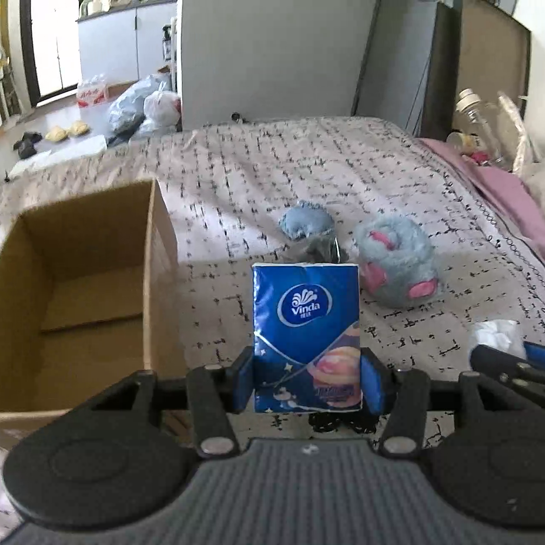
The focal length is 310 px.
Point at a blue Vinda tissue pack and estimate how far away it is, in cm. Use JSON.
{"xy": [304, 305], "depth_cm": 14.0}
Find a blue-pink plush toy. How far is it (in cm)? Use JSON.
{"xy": [398, 267], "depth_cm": 27.3}
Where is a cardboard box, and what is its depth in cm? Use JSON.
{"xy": [76, 305], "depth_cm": 24.7}
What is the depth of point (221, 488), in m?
0.046
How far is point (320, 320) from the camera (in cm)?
13.9
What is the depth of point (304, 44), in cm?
119.0
